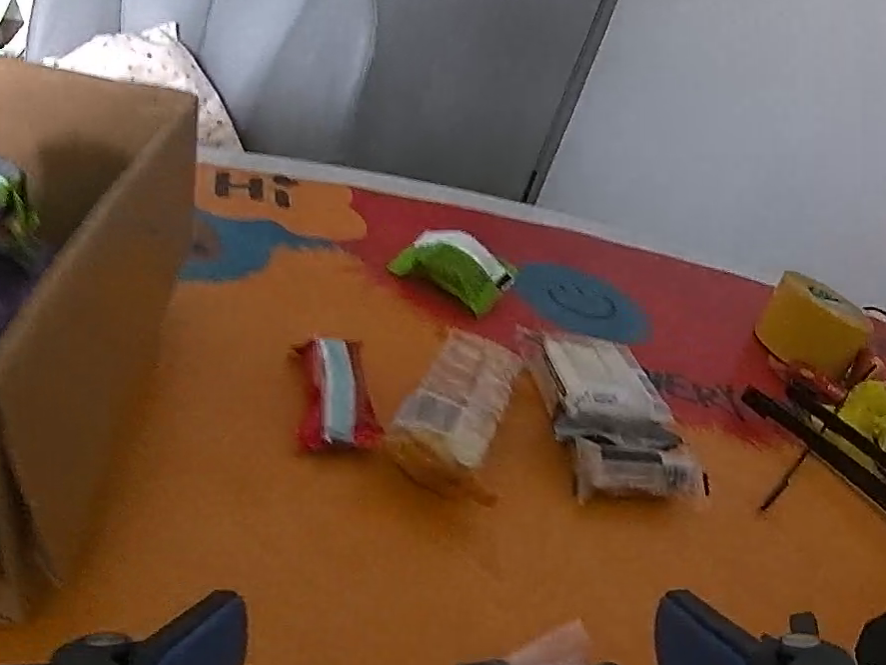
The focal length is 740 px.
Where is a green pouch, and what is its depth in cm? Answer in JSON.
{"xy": [453, 270], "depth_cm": 41.2}
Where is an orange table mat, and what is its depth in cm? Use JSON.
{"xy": [364, 555], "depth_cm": 26.5}
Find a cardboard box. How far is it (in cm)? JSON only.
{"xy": [63, 375], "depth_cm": 17.8}
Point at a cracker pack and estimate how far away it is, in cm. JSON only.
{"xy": [453, 410], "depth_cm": 30.4}
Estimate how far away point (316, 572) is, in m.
0.252
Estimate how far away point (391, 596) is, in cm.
25.5
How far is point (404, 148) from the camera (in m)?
2.009
